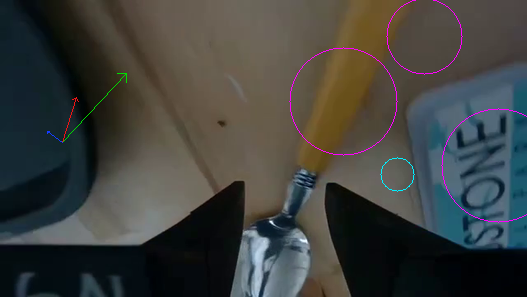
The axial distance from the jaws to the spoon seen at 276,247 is 2.0 centimeters.
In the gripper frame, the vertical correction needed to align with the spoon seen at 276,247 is 4.1 centimeters down.
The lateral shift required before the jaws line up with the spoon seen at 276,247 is 0.4 centimeters left.
